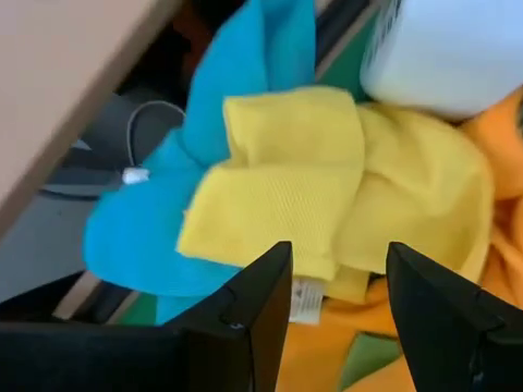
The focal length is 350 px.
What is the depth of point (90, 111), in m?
0.265
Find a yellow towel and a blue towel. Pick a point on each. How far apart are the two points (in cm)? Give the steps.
Yellow towel: at (344, 179), depth ≈ 18.9 cm
Blue towel: at (257, 61), depth ≈ 23.4 cm
Offset in the image plane ≈ 9.6 cm
Depth offset = 23.4 − 18.9 = 4.5 cm
Distance = √(offset in the image plane² + depth offset²) = √(9.6² + 4.5²) = 10.6 cm
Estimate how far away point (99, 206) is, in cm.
23.8
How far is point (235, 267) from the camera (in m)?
0.219
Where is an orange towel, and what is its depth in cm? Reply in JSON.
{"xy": [521, 278], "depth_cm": 19.8}
